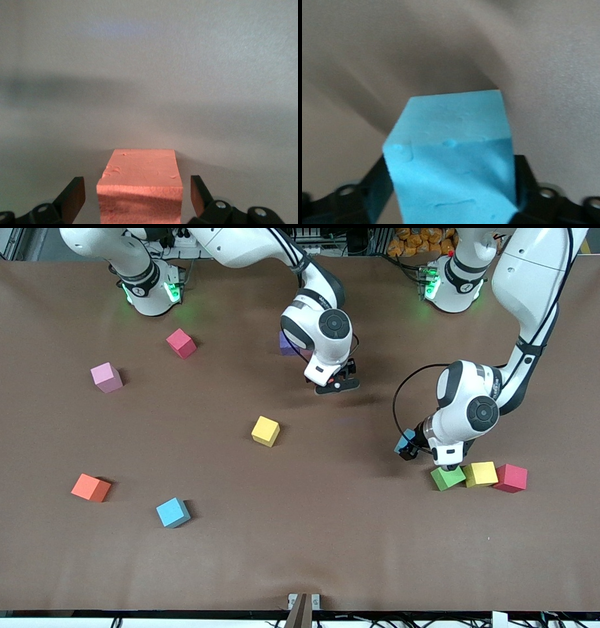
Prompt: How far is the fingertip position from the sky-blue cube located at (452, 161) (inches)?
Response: 2 in

